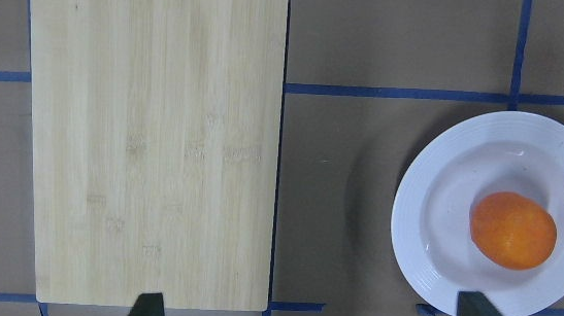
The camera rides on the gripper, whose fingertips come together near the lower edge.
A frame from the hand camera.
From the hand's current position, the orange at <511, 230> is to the right.
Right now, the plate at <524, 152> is 16 inches from the gripper tips.
